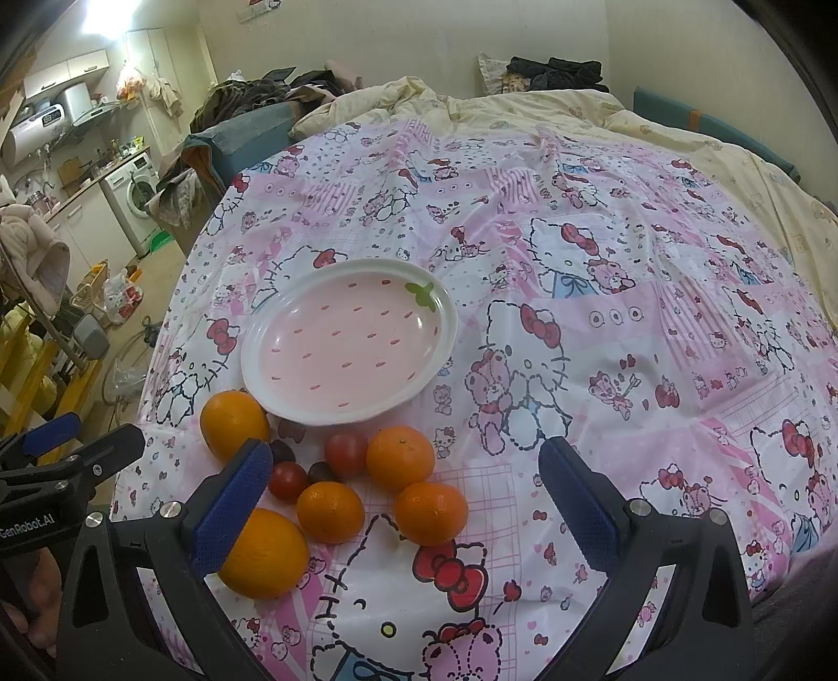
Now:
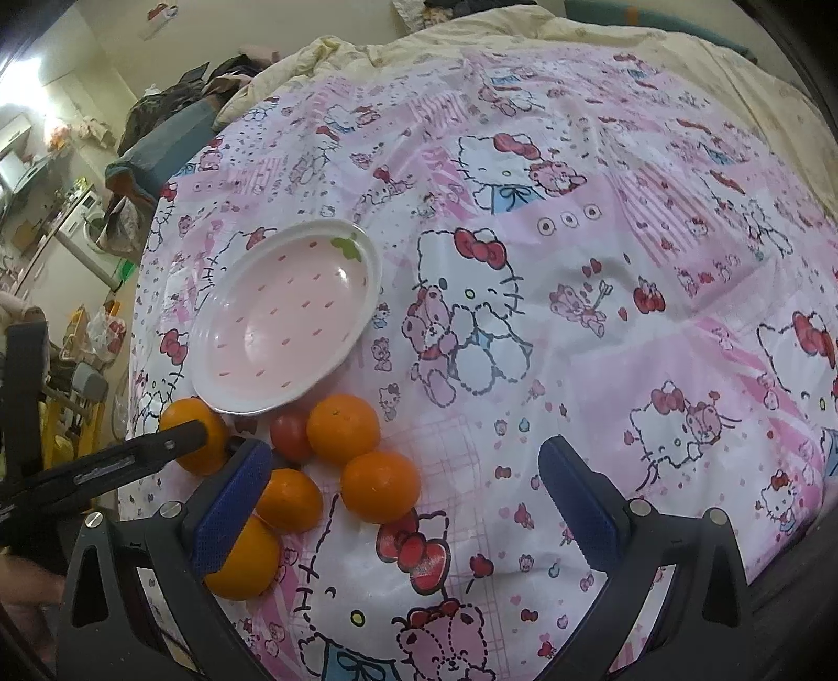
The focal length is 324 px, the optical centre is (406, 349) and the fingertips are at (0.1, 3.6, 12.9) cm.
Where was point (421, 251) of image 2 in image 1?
[491, 316]
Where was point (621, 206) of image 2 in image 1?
[659, 313]
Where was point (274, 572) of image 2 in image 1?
[297, 578]
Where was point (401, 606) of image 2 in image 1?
[434, 621]
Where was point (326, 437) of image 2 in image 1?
[388, 461]
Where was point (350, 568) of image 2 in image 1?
[384, 583]
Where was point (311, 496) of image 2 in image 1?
[357, 512]
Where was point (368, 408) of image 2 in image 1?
[428, 443]
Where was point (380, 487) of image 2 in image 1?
[441, 511]
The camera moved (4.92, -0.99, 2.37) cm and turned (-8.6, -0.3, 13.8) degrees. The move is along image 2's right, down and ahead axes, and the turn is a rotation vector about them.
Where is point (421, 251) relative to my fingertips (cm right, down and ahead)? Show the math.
Match in image 1: (491, 316)
Lens distortion: small
Corrected for the turn = (491, 316) rotated by (8.6, 0.3, -13.8) degrees = (479, 246)
Shift in x = 479 - 421 = 58 px
Pixels from centre = 479 - 406 = 73 px
Depth = (focal length * move right - pixels from centre * move ahead) / shift = (324 * 4.92 - 73 * 2.37) / 58 = (1594.08 - 173.01) / 58 = 1421.07 / 58 = 24.5 cm
Right of the camera: about 1.2 cm
Down from the camera: about -7.7 cm
Offset = (right, down, depth) - fingertips = (1.2, -7.7, 24.5) - (0.1, 3.6, 12.9) = (1.1, -11.3, 11.6) cm
Between the fingers? no
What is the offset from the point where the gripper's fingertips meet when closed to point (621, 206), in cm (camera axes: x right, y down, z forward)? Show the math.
Match in image 1: (659, 313)
Lens distortion: too large to triangulate
Depth by eye: about 21.0 cm
Right of the camera: about 18.3 cm
Down from the camera: about -12.1 cm
Offset = (right, down, depth) - fingertips = (18.3, -12.1, 21.0) - (0.1, 3.6, 12.9) = (18.2, -15.7, 8.1) cm
Between the fingers? no
